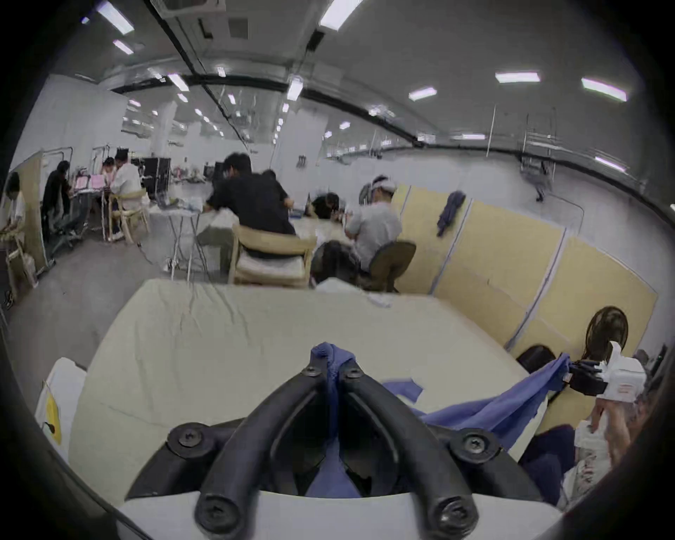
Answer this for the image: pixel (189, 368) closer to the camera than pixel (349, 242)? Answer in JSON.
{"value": true}
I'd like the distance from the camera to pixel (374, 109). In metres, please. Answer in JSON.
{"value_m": 5.30}
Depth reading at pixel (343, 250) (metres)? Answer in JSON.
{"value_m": 1.77}
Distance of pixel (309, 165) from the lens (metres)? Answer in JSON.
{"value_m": 5.78}
